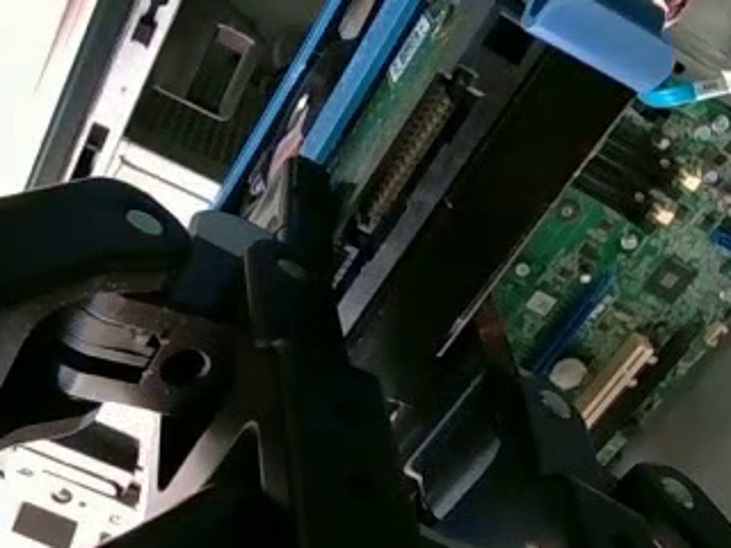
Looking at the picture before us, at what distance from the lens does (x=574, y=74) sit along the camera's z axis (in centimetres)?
12.1

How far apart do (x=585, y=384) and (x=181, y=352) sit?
1.435 feet

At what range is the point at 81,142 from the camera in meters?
0.288

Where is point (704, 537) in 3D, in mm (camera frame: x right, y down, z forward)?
(43, 33, 115)

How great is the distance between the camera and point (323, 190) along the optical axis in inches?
5.71

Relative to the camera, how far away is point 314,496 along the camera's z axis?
0.261 feet

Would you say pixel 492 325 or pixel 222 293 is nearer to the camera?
pixel 222 293

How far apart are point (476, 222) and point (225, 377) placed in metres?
0.042

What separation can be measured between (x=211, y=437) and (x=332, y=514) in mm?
30

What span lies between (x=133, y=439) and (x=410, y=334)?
0.252 m

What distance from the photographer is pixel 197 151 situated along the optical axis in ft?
1.016

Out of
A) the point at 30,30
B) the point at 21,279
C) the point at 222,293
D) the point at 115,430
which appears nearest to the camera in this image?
the point at 21,279

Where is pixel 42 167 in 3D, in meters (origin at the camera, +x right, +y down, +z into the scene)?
(-0.105, -0.034, 0.287)

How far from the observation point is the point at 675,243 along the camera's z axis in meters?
0.485

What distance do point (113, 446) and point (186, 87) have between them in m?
0.150

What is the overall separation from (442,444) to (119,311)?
0.171 ft

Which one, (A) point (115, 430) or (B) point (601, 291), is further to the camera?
(B) point (601, 291)

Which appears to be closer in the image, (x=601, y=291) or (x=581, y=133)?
(x=581, y=133)

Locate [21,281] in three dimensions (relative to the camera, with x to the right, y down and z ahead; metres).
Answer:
(-0.035, 0.001, 0.090)

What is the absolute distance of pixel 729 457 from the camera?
472mm

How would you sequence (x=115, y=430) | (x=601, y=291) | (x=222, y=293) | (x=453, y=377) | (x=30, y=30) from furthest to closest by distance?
1. (x=601, y=291)
2. (x=30, y=30)
3. (x=115, y=430)
4. (x=453, y=377)
5. (x=222, y=293)

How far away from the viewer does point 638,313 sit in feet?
1.651

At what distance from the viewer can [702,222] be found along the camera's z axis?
0.480 meters
